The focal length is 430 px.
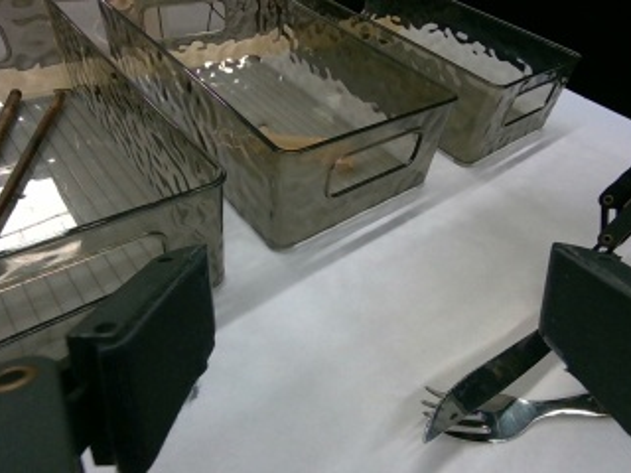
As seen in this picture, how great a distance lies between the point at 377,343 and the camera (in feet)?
0.769

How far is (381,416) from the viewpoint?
206mm

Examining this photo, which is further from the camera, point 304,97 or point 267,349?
point 304,97

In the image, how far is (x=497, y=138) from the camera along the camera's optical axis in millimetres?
375

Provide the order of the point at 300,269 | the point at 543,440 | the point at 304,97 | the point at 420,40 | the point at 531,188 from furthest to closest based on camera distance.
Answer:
the point at 420,40, the point at 304,97, the point at 531,188, the point at 300,269, the point at 543,440

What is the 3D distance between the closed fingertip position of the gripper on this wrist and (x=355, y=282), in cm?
15.3

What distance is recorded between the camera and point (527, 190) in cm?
35.6

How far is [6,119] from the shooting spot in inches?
12.93

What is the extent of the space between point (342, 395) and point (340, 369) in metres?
0.014

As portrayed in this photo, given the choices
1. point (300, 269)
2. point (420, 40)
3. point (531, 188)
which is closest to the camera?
point (300, 269)

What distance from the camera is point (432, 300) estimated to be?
0.852 ft

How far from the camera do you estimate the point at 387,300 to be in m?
0.256

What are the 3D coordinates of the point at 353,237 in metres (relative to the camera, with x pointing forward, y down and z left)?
(0.292, 0.001, -0.027)

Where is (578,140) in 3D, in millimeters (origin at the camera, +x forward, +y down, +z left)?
(430, -101, -277)

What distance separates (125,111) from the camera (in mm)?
281

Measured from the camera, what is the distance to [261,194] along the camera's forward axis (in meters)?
0.255

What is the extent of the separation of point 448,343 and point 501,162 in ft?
0.705

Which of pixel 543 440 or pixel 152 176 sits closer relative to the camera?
pixel 543 440

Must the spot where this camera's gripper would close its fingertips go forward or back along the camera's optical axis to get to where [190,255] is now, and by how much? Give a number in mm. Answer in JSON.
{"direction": "back", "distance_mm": 20}

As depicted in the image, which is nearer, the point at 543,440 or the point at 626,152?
the point at 543,440

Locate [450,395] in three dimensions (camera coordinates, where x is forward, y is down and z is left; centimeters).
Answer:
(19.8, 7.5, -6.4)

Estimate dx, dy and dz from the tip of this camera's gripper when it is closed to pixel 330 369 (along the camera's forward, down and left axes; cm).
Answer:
(10.9, 6.1, 1.0)

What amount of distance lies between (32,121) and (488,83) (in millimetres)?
351

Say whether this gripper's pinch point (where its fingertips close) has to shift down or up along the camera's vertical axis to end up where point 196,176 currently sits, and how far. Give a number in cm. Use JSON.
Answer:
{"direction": "up", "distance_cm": 3.9}

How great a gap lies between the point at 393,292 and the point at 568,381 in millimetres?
109

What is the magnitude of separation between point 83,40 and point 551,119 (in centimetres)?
44.9

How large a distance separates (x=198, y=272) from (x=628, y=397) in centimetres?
8.4
